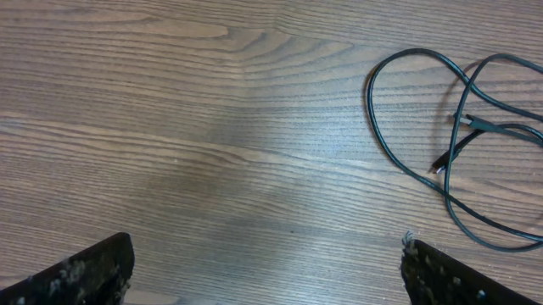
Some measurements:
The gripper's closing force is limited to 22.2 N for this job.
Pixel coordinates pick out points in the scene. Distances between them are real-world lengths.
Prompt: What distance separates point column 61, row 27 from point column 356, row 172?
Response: Roughly 34.5 centimetres.

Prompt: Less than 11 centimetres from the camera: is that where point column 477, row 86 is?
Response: No

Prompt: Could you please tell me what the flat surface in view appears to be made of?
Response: It appears to be made of wood, or something with a wood-grain finish.

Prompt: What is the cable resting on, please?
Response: A brown wood-grain surface

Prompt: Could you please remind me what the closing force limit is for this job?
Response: The closing force limit for this job is 22.2 N.

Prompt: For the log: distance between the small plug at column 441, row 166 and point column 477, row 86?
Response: roughly 9.1 centimetres

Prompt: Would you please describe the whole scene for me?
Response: A dark, thin cable lies in loose loops on the right side of a brown wood-grain surface, with its ends near each other. The rest of the surface is mostly bare. Two dark gripper fingers show at the lower left and lower right corners.

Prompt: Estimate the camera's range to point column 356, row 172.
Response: Close to 28.2 centimetres.

